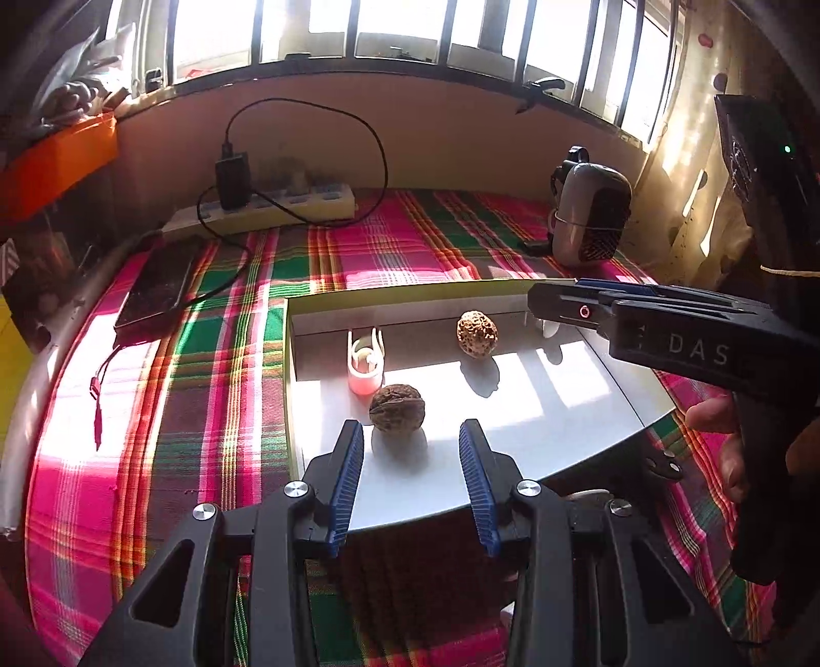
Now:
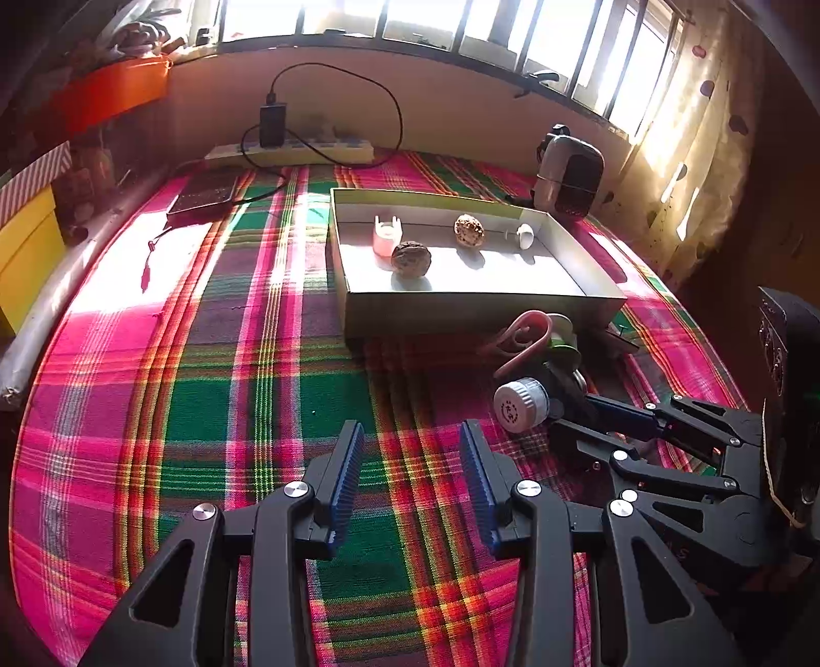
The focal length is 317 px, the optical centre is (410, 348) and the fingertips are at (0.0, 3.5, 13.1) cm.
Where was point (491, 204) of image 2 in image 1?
[503, 279]
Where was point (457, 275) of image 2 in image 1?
[462, 406]
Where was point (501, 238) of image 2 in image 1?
[519, 326]
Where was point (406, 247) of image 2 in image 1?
[387, 399]
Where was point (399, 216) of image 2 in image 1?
[381, 324]
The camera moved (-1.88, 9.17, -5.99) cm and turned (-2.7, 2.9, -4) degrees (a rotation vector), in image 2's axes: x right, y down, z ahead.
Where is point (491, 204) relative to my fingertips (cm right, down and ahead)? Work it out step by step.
Match in image 1: (503, 279)
Lens distortion: too large to triangulate
Depth by eye ≈ 29.6 cm
Right of the camera ≈ 8.3 cm
Down from the camera ≈ -14.9 cm
From the fingertips = (right, down, depth) - fingertips = (8.3, -14.9, 29.6) - (0.0, 3.5, 13.1) = (8.3, -18.4, 16.5) cm
Would the fingertips close on that exact spot? no
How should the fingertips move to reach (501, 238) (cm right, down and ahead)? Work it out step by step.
Match in image 1: (519, 326)
Lens distortion: too large to triangulate
Depth by eye ≈ 31.5 cm
Right of the camera ≈ 9.8 cm
Down from the camera ≈ -11.8 cm
From the fingertips = (right, down, depth) - fingertips = (9.8, -11.8, 31.5) - (0.0, 3.5, 13.1) = (9.8, -15.3, 18.4) cm
Would the fingertips close on that exact spot? no
